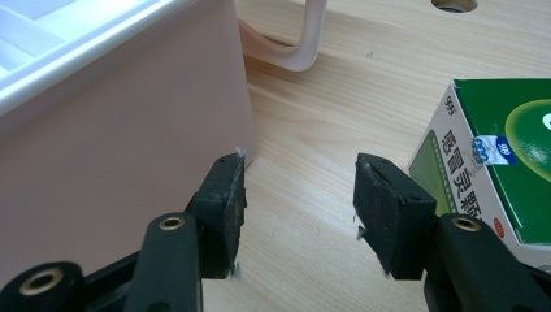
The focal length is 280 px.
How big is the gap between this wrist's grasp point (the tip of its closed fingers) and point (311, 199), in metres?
0.085

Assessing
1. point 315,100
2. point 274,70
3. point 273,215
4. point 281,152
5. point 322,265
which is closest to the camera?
point 322,265

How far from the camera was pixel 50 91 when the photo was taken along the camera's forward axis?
82 millimetres

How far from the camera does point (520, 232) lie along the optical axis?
0.096 metres

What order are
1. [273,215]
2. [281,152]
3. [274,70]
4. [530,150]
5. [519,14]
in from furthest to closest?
[519,14] → [274,70] → [281,152] → [273,215] → [530,150]

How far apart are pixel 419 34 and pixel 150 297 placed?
0.341 meters

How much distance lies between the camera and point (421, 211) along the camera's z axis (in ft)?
0.229

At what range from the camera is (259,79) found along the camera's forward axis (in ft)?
0.891

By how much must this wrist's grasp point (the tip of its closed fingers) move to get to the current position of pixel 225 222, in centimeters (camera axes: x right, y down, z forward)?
(-2.1, 1.0, -4.1)

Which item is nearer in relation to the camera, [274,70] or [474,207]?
[474,207]

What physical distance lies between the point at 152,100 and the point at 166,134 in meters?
0.017

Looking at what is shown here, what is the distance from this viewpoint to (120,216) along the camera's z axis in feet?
0.356

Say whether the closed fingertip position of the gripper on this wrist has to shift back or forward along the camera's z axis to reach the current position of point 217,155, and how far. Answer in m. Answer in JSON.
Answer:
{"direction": "forward", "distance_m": 0.062}

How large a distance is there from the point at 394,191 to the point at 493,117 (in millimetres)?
88

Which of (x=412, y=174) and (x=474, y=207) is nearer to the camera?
(x=474, y=207)

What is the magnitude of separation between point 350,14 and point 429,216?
0.322 metres

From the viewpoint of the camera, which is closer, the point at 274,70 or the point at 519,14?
the point at 274,70

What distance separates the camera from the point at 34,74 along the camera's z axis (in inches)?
3.04

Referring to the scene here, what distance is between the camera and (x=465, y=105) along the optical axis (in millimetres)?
133

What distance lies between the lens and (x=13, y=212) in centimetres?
7.3

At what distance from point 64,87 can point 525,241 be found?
0.156m

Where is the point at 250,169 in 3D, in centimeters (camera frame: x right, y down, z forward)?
(-1.8, 1.0, 21.1)

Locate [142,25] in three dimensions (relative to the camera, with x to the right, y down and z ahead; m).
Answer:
(-0.045, -0.044, 0.095)

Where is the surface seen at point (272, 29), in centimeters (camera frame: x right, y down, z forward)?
(-0.3, -14.6, 32.5)

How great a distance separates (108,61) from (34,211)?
0.166ft

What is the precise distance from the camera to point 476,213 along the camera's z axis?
0.388ft

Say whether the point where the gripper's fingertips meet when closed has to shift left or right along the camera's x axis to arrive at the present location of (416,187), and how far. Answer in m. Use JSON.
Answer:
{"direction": "right", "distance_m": 0.029}
